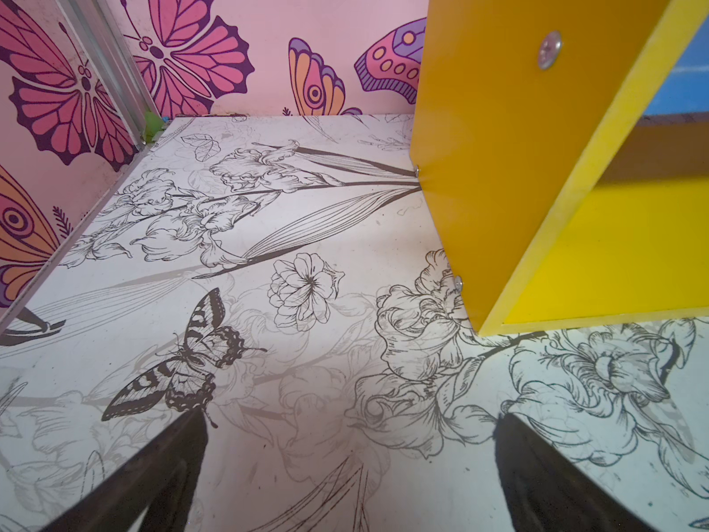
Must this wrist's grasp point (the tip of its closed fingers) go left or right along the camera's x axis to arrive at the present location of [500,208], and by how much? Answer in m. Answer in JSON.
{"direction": "right", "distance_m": 0.076}

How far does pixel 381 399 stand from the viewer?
171 millimetres

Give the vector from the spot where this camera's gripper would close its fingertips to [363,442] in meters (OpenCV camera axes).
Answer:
(0.007, 0.037, 0.063)

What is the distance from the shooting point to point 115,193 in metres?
0.289

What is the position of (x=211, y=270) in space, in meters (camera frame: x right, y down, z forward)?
(-0.111, 0.003, 0.229)

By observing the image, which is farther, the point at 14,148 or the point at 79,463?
the point at 14,148

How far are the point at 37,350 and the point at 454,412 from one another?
265mm

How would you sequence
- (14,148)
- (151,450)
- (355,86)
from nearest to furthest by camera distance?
1. (151,450)
2. (14,148)
3. (355,86)

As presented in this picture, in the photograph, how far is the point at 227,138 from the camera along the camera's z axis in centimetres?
34.8

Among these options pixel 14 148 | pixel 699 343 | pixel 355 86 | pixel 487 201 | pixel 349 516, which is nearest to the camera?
pixel 349 516

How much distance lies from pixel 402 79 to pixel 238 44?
207 millimetres

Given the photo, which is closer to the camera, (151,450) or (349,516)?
(151,450)

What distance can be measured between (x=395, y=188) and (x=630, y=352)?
202 mm

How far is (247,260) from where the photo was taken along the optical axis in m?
0.235

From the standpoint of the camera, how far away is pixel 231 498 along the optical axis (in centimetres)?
14.5

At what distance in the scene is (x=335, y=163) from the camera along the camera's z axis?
315 mm

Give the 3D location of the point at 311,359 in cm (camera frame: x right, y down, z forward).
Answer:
(-2.7, 5.4, 18.6)

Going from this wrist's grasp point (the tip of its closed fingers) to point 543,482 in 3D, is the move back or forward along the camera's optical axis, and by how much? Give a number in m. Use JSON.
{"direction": "back", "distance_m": 0.022}

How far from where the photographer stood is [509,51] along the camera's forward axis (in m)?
0.131

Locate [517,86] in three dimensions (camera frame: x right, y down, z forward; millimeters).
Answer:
(70, -72, 128)

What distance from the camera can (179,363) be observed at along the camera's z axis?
0.185 m

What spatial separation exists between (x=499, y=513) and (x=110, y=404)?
0.697 feet

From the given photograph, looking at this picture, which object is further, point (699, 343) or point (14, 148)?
point (14, 148)

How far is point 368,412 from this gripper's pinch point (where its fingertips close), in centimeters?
7.8

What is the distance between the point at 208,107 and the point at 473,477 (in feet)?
1.571

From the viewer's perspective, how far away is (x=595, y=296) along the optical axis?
7.75 inches

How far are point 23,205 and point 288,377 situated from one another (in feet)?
1.020
